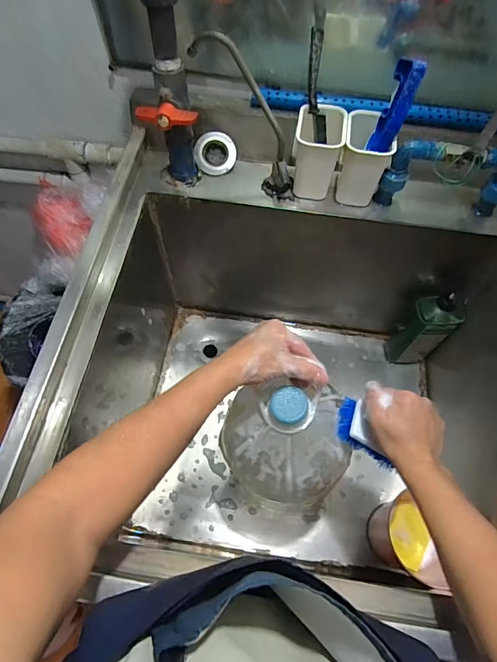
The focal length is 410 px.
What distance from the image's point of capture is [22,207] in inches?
42.55

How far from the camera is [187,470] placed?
0.84 metres

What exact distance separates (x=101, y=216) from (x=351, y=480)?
2.261ft

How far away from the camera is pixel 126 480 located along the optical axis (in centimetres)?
33.9

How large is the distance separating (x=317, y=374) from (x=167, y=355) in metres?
0.55

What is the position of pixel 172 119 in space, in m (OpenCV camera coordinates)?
(-0.105, -0.295, 0.566)

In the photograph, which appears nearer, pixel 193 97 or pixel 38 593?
pixel 38 593

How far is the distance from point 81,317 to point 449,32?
65.3cm

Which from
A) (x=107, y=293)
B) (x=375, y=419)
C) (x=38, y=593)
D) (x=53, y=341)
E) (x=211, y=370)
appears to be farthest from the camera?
(x=107, y=293)

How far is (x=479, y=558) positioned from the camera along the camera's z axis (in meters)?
0.35

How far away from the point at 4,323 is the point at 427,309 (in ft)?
2.99

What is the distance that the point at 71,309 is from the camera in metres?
0.54

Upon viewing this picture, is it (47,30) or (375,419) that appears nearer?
(375,419)

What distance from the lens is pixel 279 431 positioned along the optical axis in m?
0.50

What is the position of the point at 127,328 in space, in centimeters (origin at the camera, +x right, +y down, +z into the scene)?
(-30.2, -0.5, 101.5)

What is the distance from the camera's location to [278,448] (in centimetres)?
50.6

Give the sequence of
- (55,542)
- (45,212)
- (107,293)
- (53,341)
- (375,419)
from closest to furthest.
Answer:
(55,542), (375,419), (53,341), (107,293), (45,212)

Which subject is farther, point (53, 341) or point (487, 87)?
point (487, 87)

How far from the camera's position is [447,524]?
38.5 centimetres

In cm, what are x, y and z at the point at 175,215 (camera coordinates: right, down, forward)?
(-18.8, -29.6, 104.2)

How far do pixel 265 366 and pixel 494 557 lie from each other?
266mm

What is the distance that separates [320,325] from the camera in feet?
3.27

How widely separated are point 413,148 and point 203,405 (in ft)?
1.55
